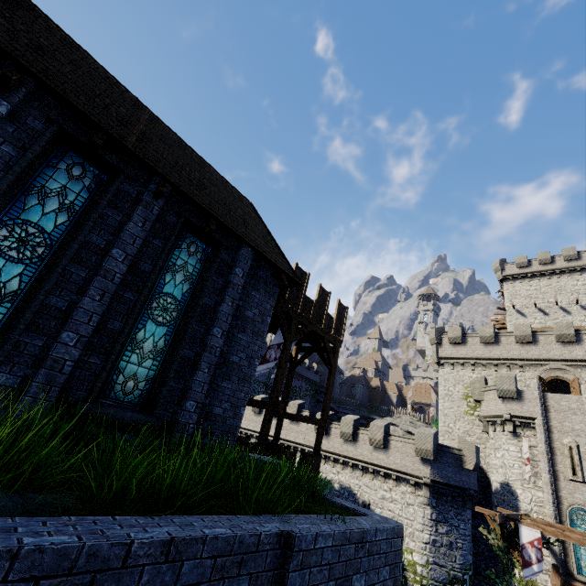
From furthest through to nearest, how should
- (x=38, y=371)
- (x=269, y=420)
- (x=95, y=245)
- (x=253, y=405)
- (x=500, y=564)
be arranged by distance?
(x=500, y=564) → (x=253, y=405) → (x=269, y=420) → (x=95, y=245) → (x=38, y=371)

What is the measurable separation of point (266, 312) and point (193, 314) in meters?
2.93

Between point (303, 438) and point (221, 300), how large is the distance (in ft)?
87.3

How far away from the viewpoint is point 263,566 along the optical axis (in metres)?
3.29

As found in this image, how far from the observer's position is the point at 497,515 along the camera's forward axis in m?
14.0

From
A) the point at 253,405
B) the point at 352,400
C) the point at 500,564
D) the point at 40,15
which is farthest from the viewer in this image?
the point at 352,400

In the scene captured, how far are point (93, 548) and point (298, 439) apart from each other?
3152cm

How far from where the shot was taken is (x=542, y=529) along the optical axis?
552 inches

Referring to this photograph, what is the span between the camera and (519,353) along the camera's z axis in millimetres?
28328

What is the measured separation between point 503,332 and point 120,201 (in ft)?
115

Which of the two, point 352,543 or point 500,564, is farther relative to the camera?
point 500,564

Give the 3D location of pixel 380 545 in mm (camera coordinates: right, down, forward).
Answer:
(1479, 4268, 4957)

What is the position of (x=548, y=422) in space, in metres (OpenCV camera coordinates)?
(19.72, 9.98, 22.58)

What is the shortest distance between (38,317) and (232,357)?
4662 mm

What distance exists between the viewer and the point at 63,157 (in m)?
6.27

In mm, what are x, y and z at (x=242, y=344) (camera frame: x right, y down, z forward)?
(-1583, 1611, 9125)

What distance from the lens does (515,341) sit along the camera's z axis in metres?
28.8

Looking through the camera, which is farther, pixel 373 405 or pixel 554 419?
pixel 373 405

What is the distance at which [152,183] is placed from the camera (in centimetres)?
721

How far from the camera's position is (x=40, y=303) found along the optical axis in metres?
5.45

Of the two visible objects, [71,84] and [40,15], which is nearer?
[71,84]

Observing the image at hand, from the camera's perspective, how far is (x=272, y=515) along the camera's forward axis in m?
4.02

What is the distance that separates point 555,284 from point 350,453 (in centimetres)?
3548
